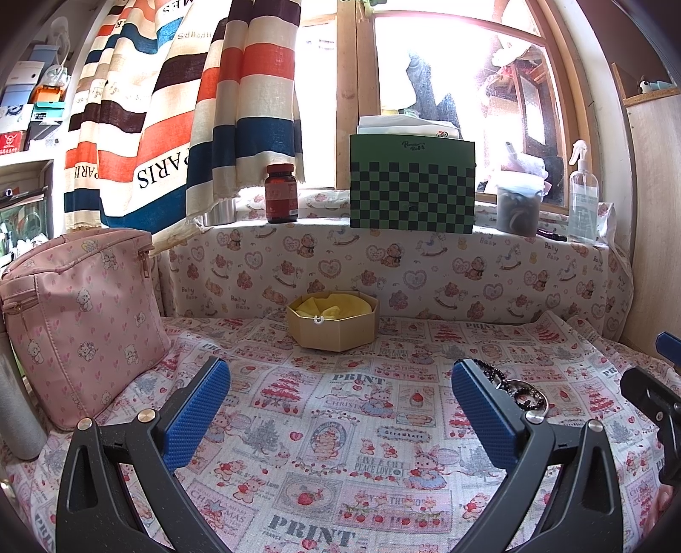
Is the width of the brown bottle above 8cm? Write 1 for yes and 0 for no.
0

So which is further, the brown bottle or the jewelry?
brown bottle

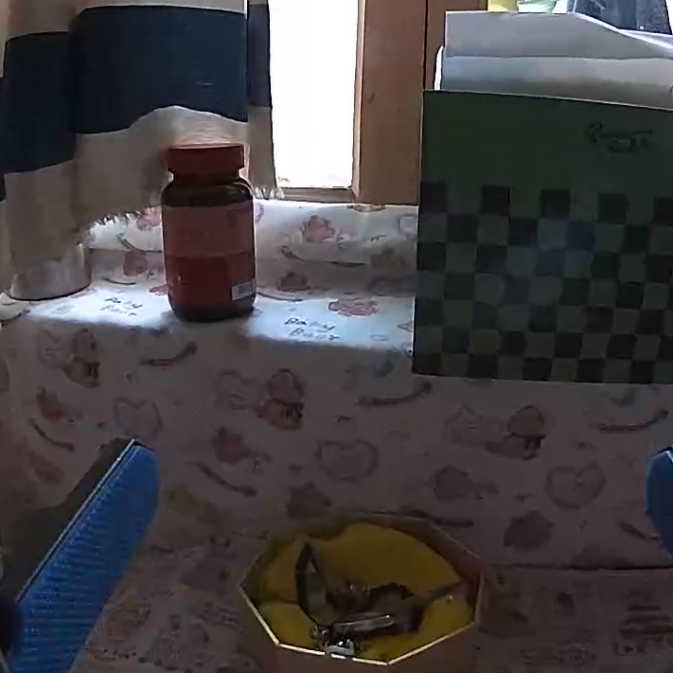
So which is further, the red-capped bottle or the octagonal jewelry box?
red-capped bottle

